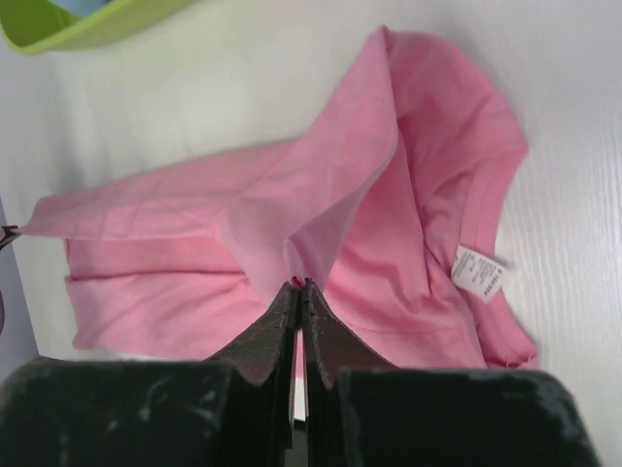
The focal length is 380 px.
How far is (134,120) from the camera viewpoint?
459mm

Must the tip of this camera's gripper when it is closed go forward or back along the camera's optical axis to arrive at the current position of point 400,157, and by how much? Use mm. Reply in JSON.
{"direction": "forward", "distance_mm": 143}

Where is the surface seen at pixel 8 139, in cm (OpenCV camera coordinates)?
(-51.3, -16.4, 63.8)

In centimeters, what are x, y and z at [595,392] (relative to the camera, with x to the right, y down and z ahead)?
(19.7, 10.8, 26.0)

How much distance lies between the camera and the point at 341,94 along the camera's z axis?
0.994 ft

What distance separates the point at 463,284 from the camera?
0.290 m

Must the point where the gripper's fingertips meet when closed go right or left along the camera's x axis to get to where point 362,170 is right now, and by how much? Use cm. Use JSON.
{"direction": "right", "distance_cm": 4.1}

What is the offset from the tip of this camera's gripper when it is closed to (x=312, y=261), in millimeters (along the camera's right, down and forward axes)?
(4, -9, 20)

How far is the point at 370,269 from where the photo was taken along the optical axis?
0.320m

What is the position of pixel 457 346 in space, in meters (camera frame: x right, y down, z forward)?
(0.114, 0.086, 0.296)

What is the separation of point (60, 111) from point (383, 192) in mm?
500

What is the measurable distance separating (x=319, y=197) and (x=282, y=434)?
0.262 metres

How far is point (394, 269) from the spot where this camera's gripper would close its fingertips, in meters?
0.177

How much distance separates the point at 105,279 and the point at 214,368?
590mm

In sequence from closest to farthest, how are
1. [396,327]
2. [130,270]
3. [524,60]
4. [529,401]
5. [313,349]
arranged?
[529,401]
[313,349]
[524,60]
[396,327]
[130,270]

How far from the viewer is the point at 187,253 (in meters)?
0.447

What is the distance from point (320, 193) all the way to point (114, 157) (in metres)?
0.328

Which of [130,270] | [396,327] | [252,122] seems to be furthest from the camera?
[130,270]

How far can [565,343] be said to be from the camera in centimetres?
26.4

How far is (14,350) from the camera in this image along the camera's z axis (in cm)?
74.8

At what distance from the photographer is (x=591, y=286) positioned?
25.0 centimetres

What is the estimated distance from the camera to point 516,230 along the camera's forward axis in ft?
0.876

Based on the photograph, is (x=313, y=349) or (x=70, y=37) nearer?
(x=313, y=349)

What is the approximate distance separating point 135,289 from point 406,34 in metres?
0.444

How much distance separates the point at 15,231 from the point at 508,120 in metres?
0.603

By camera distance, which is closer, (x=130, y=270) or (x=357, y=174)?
(x=357, y=174)

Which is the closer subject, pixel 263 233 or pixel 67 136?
pixel 263 233
